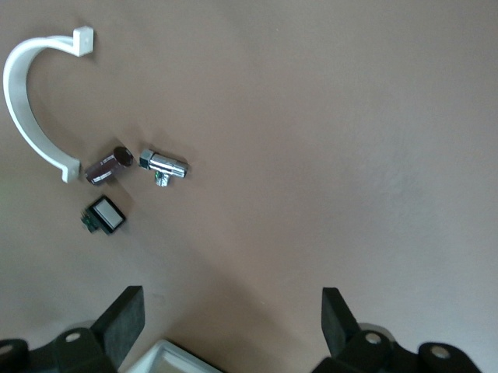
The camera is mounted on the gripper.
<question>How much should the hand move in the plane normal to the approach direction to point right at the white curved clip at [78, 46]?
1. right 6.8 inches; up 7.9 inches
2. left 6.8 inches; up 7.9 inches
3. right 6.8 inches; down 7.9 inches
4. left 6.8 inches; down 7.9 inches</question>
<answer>2</answer>
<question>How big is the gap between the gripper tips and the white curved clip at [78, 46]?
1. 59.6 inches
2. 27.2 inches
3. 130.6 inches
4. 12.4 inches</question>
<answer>4</answer>
